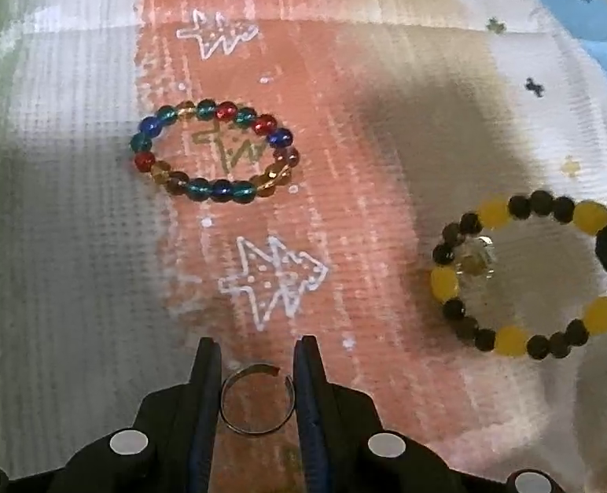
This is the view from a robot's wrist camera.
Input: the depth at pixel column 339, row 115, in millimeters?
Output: 228 millimeters
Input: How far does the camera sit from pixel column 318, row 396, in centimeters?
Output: 9.6 centimeters
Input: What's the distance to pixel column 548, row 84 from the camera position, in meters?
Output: 0.278 meters
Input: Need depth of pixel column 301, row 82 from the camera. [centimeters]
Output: 23.1 centimeters
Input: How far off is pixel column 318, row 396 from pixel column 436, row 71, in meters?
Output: 0.221 meters
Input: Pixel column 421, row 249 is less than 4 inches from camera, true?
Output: no
